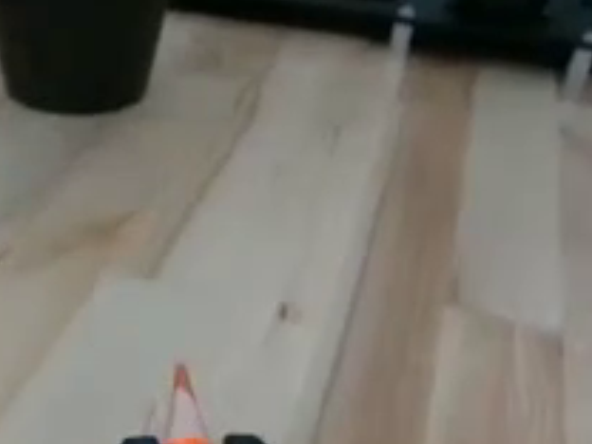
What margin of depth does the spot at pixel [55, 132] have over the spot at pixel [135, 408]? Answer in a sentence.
It's 173 millimeters deeper.

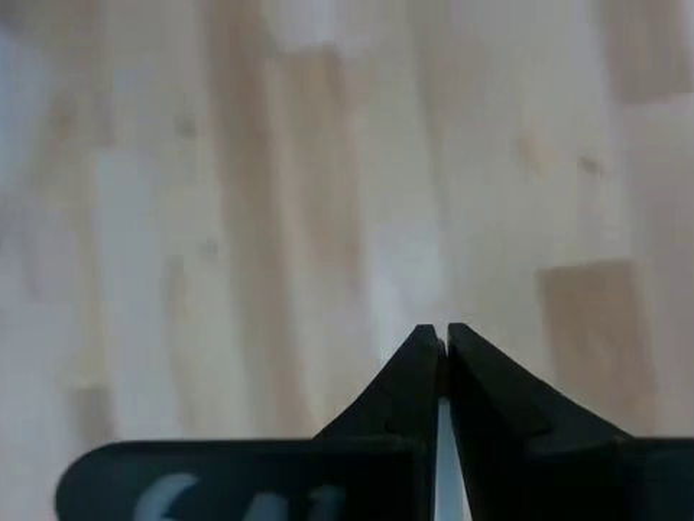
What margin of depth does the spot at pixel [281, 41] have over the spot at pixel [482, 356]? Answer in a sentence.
It's 181 millimeters deeper.

